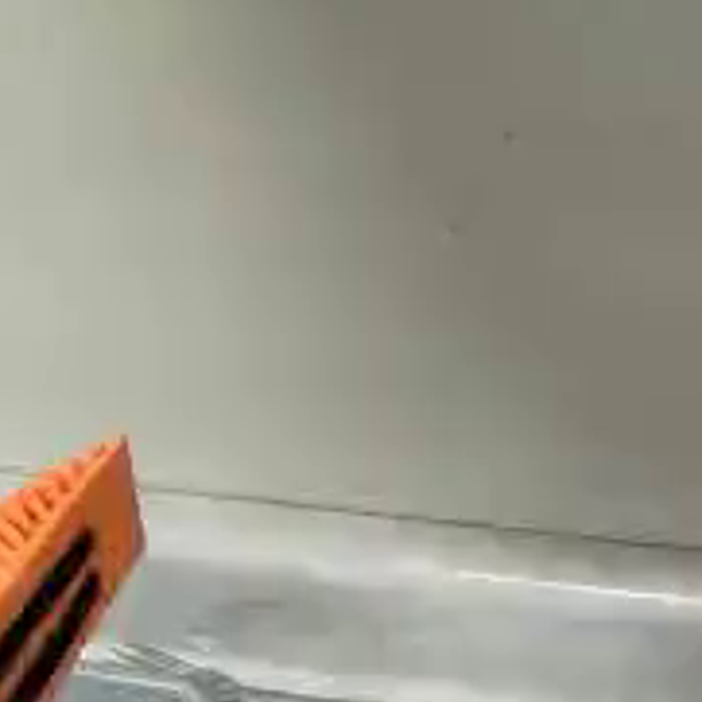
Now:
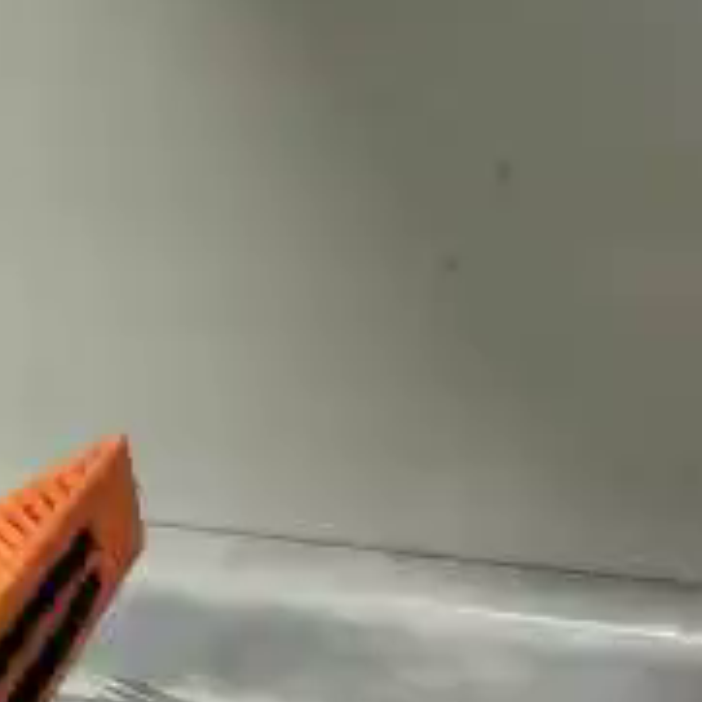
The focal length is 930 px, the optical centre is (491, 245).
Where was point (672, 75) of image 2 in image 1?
[680, 34]
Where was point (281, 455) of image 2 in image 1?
[284, 421]
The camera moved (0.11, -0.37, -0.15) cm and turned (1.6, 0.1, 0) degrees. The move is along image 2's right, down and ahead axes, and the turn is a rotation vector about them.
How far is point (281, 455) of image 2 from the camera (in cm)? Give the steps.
In image 1: (284, 421)
Lens distortion: small
With the camera's turn undone = (284, 421) rotated by (-1.6, -0.1, 0) degrees = (281, 448)
Shift in y = 448 − 455 = -7 px, too small to triangulate
Depth ≈ 39.3 cm
